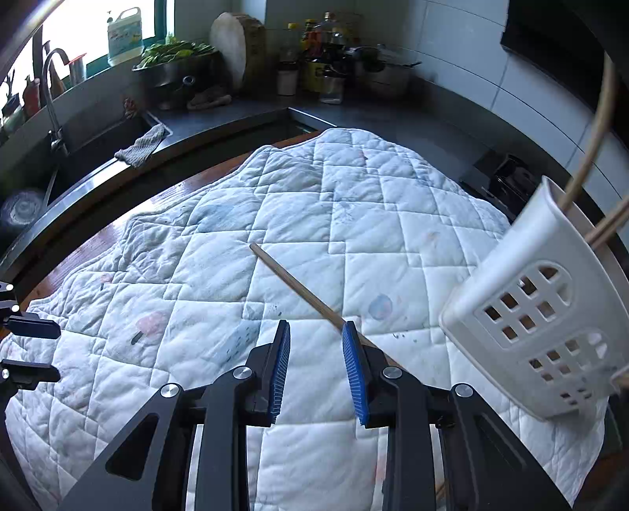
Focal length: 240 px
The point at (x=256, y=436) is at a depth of 13.2cm.
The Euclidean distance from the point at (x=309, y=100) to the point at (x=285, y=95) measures 8.9cm.
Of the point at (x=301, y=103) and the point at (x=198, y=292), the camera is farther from the point at (x=301, y=103).
